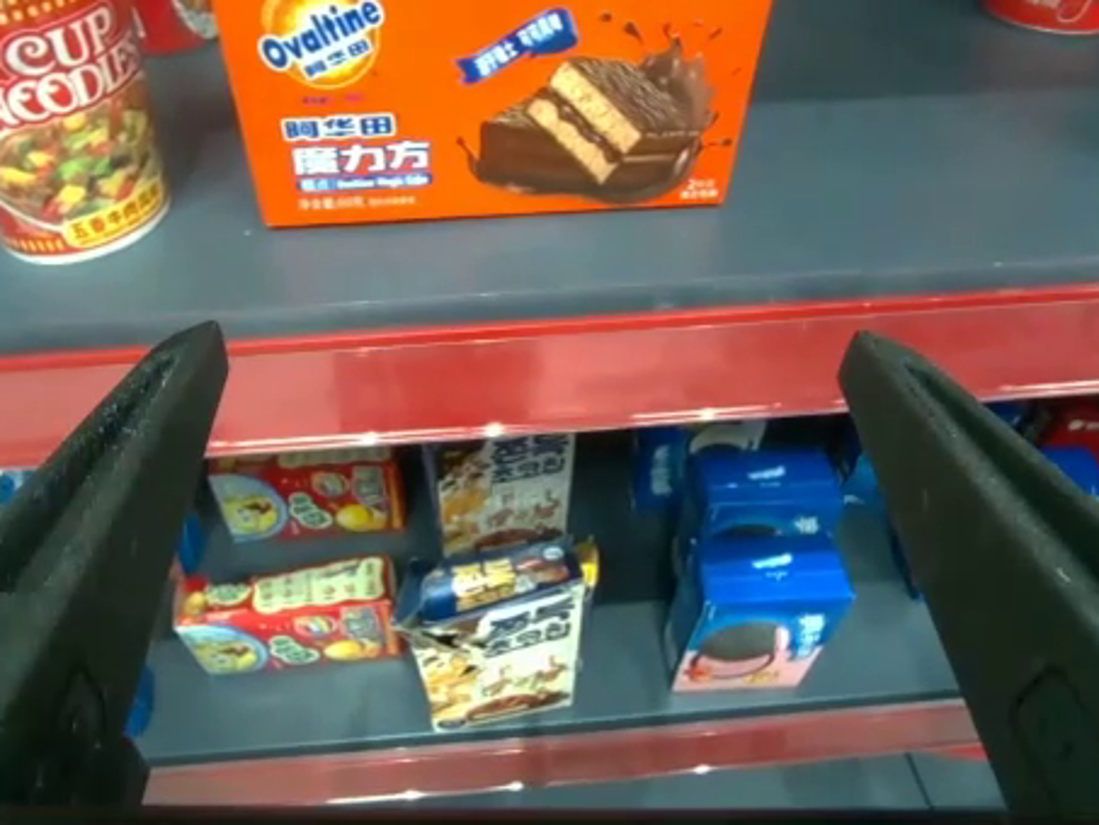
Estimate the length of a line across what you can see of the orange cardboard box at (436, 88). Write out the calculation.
Physical size ≈ 17.4 cm
Opposite edges: (234, 88), (750, 88)
Size in pixels = 750 - 234 = 516 px
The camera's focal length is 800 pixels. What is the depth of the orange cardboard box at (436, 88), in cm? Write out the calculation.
Distance = focal length × physical size / size in pixels = 800 × 17.4 / 516 = 27.0 cm
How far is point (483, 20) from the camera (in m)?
0.248
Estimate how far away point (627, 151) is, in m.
0.286
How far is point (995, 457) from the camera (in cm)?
9.5
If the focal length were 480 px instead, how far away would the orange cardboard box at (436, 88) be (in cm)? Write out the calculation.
Distance = focal length × physical size / size in pixels = 480 × 17.4 / 516 = 16.2 cm
